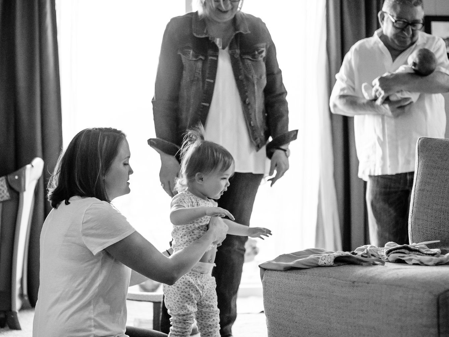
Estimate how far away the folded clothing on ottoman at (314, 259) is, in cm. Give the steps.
Endpoints: (259, 265), (382, 258)
Physical size: about 29.5 cm
Apparent size = sqrt((382 - 259)^2 + (265 - 258)^2) = 123 px
Focal length: about 690 px
Depth = focal length * physical size / apparent size = 690 * 29.5 / 123 = 165.5 cm
